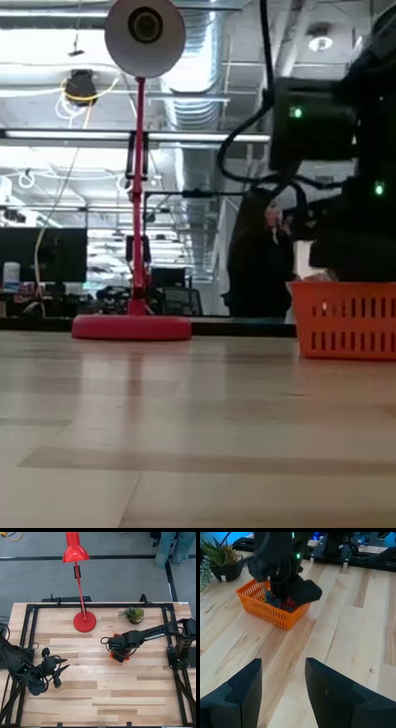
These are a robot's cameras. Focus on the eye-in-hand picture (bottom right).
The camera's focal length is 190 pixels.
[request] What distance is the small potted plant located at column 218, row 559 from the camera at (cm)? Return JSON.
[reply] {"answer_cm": 49.1}
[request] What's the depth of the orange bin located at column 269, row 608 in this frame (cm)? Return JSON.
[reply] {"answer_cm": 39.6}
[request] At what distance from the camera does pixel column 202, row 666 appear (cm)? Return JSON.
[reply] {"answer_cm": 33.5}
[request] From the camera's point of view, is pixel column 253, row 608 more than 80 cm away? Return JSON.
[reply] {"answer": false}
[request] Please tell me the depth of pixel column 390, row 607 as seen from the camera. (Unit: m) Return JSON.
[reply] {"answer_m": 0.494}
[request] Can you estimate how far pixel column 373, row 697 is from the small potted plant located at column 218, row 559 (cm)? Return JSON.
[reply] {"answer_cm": 52.8}
